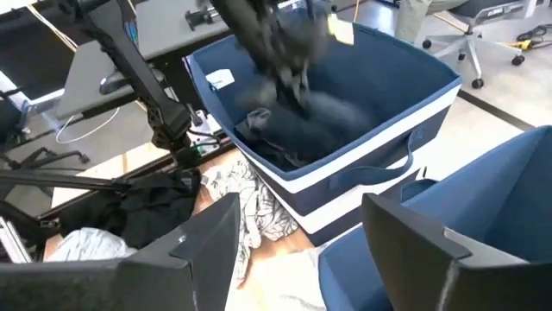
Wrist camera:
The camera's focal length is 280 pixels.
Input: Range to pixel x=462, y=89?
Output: That's 1.877m.
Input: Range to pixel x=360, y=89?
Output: That's 0.542m.
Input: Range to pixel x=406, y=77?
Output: That's 0.434m.
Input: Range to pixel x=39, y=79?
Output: That's 2.759m.
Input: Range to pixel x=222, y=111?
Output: That's 0.546m.
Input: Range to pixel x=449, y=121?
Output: That's 1.710m.
